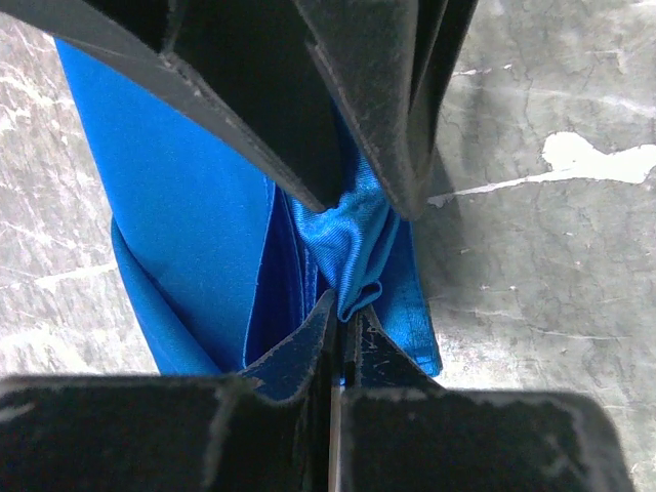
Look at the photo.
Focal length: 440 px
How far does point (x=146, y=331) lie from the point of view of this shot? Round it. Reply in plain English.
Measured from the camera, point (x=146, y=331) is 21 cm away.
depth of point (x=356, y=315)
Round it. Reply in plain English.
Relative to the camera, point (x=356, y=315) sits at a depth of 12 cm.
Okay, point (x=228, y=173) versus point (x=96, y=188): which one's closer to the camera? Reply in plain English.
Comparing point (x=228, y=173) with point (x=96, y=188), the nearer to the camera is point (x=228, y=173).
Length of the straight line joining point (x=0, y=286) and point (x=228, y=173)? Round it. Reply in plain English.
As the crow flies, point (x=0, y=286) to point (x=228, y=173) is 22 cm.
